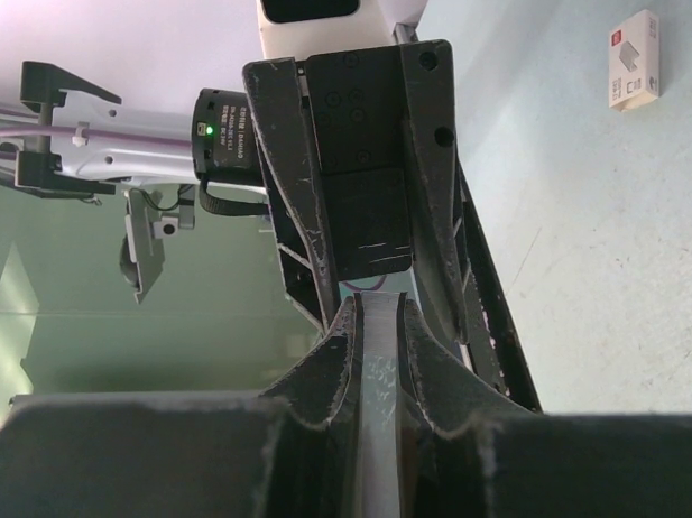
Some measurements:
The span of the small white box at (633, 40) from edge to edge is 3.0 cm.
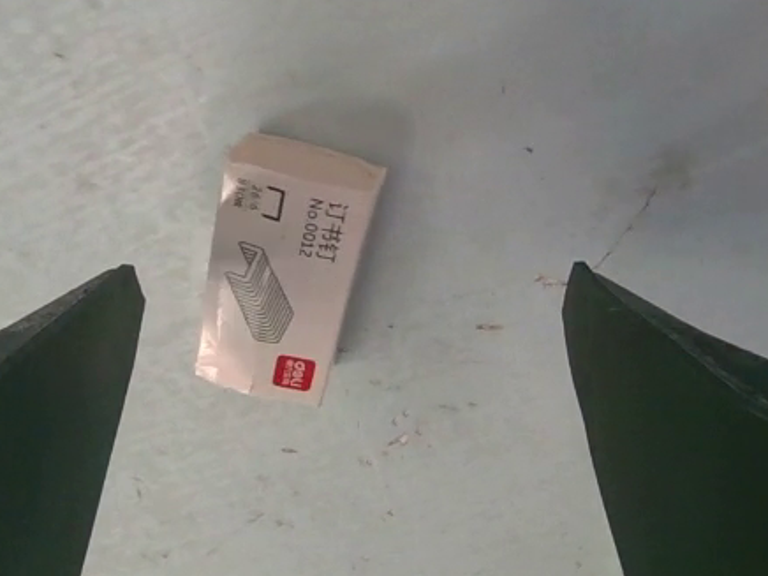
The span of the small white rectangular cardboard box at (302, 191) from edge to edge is 3.0 cm.
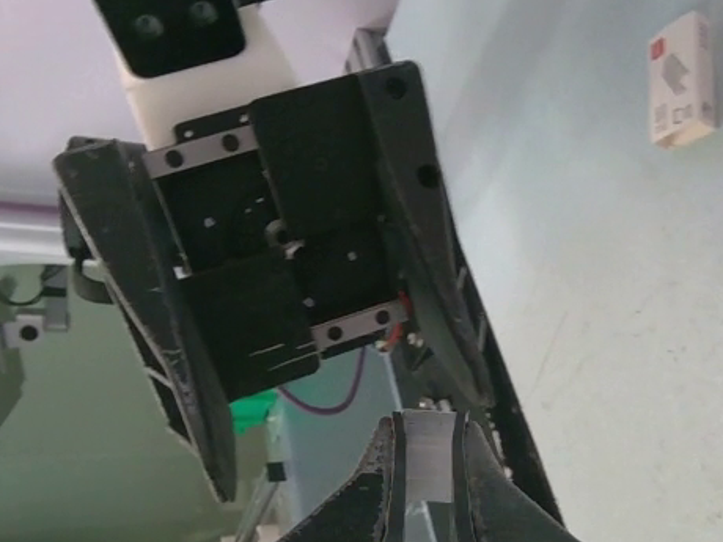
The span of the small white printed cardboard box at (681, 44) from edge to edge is 3.0 cm.
